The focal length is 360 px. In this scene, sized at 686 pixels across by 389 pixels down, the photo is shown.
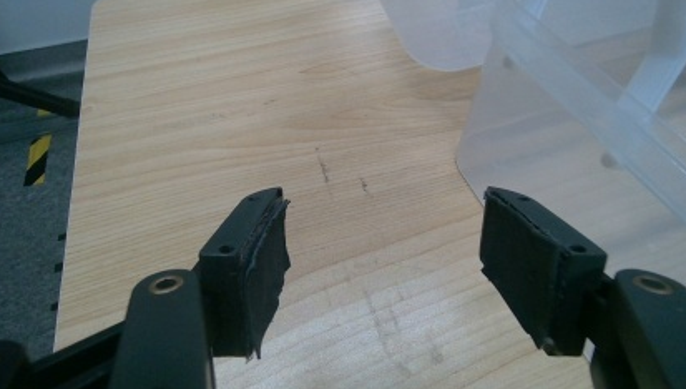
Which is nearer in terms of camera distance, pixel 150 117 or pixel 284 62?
pixel 150 117

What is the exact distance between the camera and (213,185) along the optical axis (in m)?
0.22

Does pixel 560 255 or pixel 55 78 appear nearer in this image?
pixel 560 255

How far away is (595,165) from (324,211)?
13.3 cm

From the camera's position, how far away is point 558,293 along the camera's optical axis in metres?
0.07

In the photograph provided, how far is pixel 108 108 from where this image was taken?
261mm

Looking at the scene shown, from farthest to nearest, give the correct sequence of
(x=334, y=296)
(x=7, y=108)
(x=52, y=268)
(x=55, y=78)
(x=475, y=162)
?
(x=55, y=78) > (x=7, y=108) > (x=52, y=268) > (x=475, y=162) > (x=334, y=296)

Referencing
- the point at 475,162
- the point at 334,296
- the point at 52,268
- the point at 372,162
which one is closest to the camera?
the point at 334,296

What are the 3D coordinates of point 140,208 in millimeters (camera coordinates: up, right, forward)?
(-8, -120, 213)

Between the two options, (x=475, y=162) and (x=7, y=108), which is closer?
(x=475, y=162)

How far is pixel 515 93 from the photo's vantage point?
16.2 cm

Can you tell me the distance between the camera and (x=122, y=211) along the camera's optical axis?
213mm

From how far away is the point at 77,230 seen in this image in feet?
0.68

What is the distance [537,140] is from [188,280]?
15.2 cm

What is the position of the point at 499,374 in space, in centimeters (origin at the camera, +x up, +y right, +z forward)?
(-8.1, 7.0, 16.1)

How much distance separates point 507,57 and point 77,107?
126.8 cm

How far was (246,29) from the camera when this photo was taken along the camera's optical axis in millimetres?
317

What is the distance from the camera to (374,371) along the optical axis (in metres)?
0.16

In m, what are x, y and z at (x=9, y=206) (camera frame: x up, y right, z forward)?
(-0.032, -0.846, 0.919)

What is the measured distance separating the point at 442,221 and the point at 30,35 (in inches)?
58.68

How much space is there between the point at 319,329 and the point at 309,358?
0.01 m

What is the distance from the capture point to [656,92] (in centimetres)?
11.1

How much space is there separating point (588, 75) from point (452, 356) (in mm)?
128
